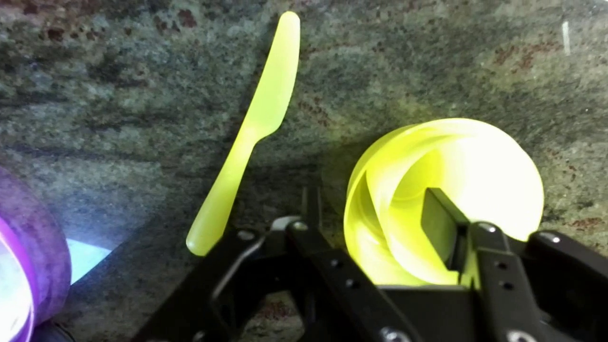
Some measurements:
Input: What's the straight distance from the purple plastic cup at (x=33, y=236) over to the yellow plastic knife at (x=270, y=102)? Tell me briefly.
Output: 7.4 inches
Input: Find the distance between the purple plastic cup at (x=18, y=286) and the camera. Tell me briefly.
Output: Approximately 9.6 inches.
